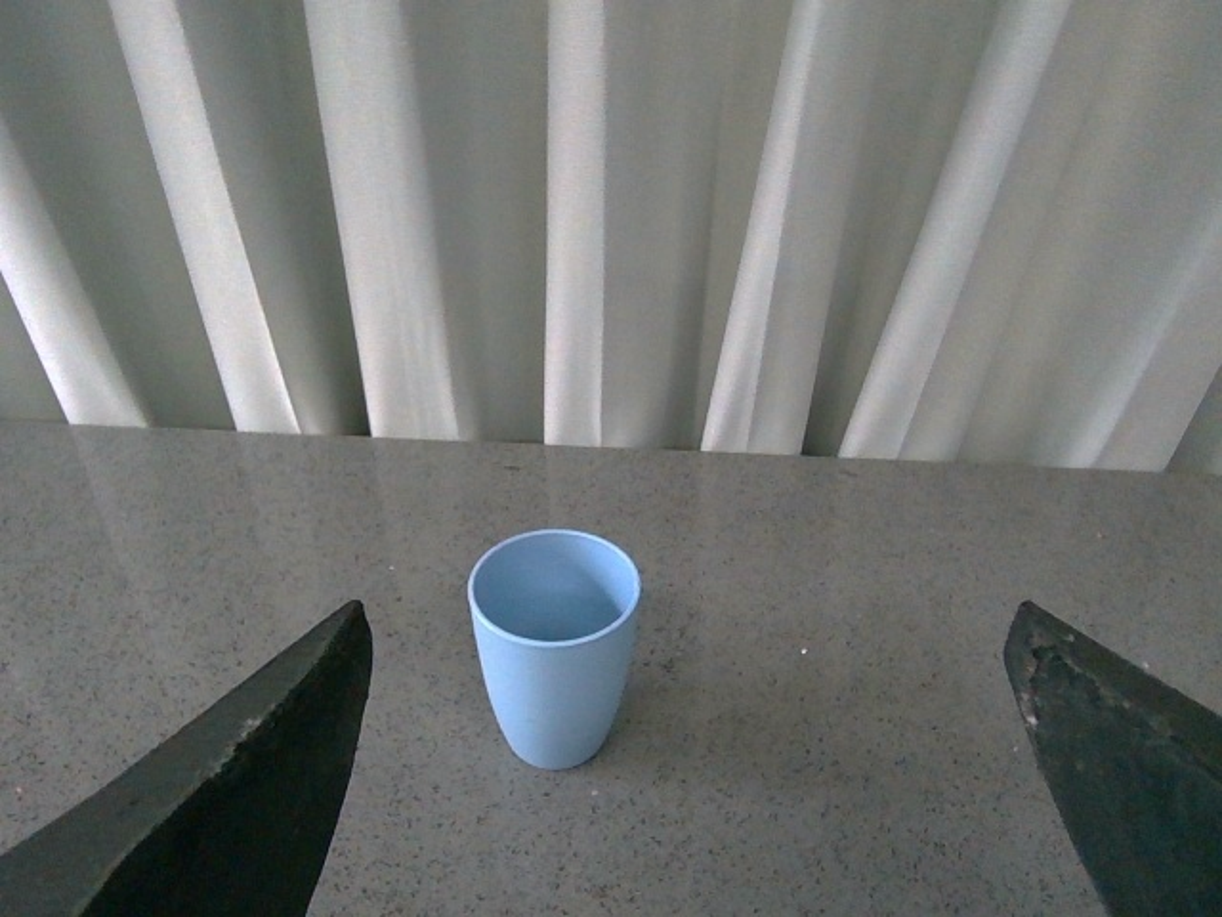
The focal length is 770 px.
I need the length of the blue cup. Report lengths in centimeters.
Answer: ~11.6 cm
